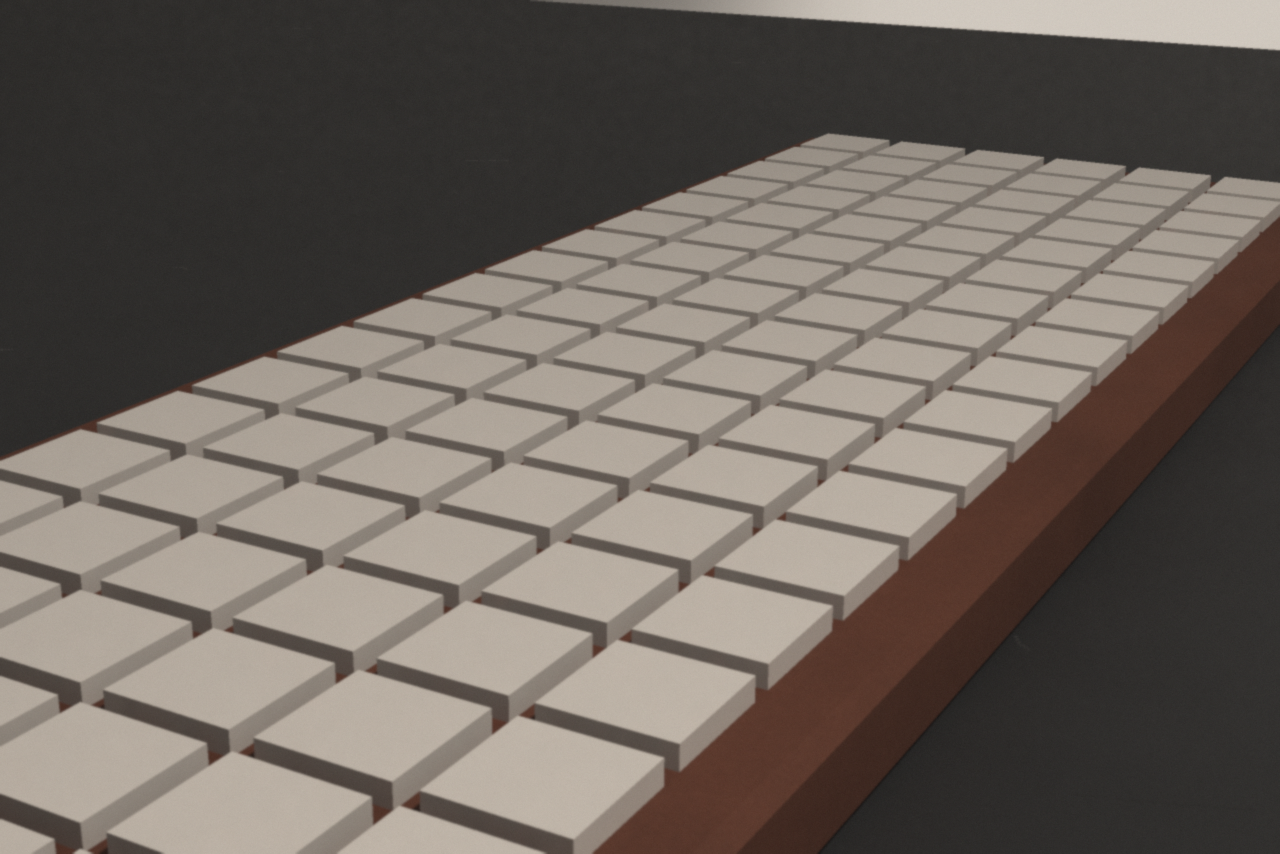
Q1. How far does the keyboard at (614, 516) lie from the point of view of this shot?
A1. Approx. 228 mm

Q2. How far does the spot at (599, 704) lie from the point of view of this shot?
A2. Approx. 183 mm

Q3. Let me know the depth of the spot at (219, 848).
A3. Approx. 159 mm

Q4. If you measured from the camera, would the spot at (595, 271) or the spot at (741, 537) be closer?
A4. The spot at (741, 537)

Q5. Which one is more distant from the lens: the spot at (1033, 654) or the spot at (982, 138)?
A5. The spot at (982, 138)

Q6. 100 mm — is the spot at (448, 311) closer than that to the camera? (yes/no)
A6. No

Q7. Give the 3D distance separating the spot at (599, 704) and the keyboard at (614, 516).
A7. Approx. 48 mm

